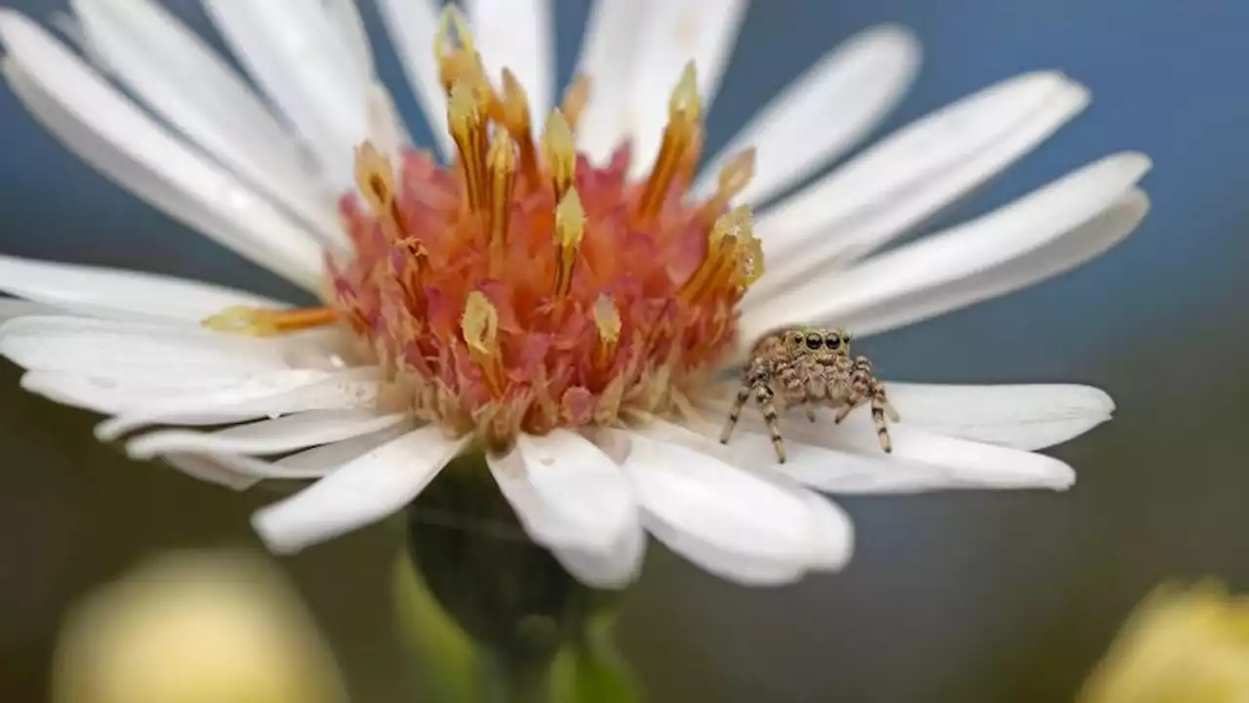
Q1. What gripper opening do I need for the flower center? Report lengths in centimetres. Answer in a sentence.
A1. In reality, the flower center is 1.1 centimeters wide.

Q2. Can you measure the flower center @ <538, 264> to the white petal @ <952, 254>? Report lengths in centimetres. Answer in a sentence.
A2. The distance from the flower center @ <538, 264> to the white petal @ <952, 254> is 0.9 centimeters.

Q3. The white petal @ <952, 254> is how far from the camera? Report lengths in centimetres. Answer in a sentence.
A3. The distance from the camera to the white petal @ <952, 254> is 4.5 centimeters.

